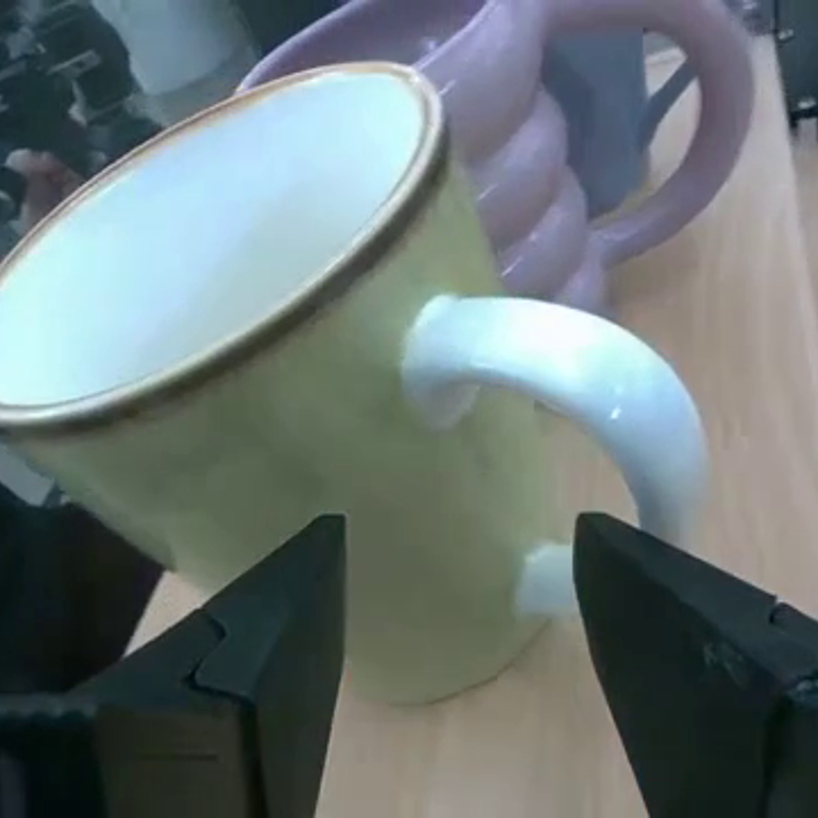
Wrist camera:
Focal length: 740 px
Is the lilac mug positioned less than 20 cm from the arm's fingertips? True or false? True
